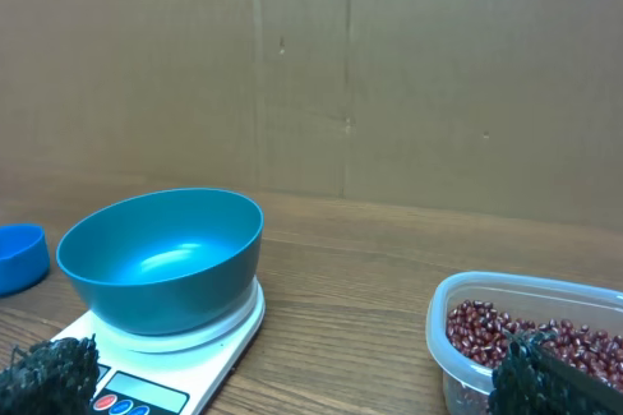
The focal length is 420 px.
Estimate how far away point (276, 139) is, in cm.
66.5
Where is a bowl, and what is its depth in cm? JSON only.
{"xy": [158, 256], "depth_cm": 42.0}
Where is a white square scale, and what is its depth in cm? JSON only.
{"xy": [161, 377], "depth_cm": 30.7}
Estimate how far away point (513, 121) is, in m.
0.538
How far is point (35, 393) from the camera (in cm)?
7.2
